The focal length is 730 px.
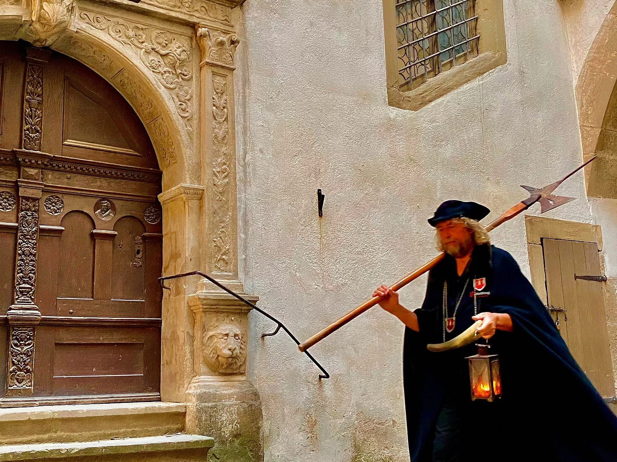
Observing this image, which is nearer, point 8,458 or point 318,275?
point 8,458

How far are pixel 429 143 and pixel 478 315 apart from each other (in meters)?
2.84

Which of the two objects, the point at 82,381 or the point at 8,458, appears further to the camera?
the point at 82,381

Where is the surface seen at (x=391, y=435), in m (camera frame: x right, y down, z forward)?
(0.56, 1.40, 5.06)

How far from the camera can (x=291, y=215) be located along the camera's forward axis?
4862 millimetres

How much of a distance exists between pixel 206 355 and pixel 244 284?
522mm

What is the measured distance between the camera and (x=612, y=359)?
6.52 meters

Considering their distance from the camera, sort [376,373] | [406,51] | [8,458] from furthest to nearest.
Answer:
[406,51] → [376,373] → [8,458]

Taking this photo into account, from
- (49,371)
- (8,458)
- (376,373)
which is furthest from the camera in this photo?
(376,373)

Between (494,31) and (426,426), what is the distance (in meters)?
4.33

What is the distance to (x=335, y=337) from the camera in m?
4.93

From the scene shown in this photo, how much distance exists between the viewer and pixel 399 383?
16.9 ft

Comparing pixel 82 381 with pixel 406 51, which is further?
pixel 406 51

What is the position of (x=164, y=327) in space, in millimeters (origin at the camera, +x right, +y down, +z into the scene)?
(-900, 606, 4555)

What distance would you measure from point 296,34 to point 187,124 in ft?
3.70

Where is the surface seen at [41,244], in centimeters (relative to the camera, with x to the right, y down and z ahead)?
(-160, 8, 431)

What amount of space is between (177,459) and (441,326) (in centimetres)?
160

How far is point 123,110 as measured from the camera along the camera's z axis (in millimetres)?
4743

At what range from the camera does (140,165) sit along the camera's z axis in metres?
4.75

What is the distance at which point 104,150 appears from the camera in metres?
4.61

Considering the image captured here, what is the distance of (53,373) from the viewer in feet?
13.9

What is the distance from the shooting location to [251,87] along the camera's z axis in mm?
4849

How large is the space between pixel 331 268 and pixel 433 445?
1.97 meters
